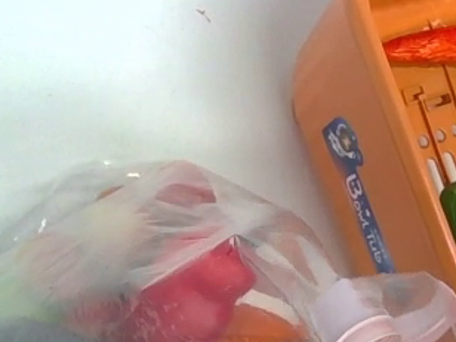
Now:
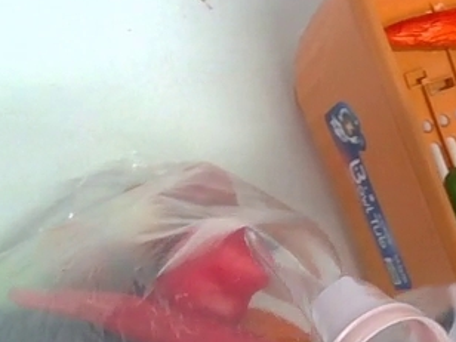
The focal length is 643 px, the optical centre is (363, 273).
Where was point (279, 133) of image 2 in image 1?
[275, 147]
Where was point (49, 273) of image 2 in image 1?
[43, 283]
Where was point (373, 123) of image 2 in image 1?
[370, 138]
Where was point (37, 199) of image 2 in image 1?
[32, 208]
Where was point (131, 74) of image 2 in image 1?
[128, 85]
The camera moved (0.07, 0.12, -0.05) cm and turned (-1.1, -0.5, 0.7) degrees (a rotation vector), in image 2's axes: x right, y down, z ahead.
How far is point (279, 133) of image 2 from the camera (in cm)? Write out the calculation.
In image 1: (275, 147)
Lens distortion: small
Without the rotation = (275, 147) rotated by (1.1, 0.5, -0.7) degrees = (279, 135)
Shift in y = 135 − 133 = 2 px, too small to triangulate
Depth ≈ 45.4 cm
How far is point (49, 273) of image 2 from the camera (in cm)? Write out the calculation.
In image 1: (43, 283)
Lens distortion: too large to triangulate
Depth ≈ 28.8 cm
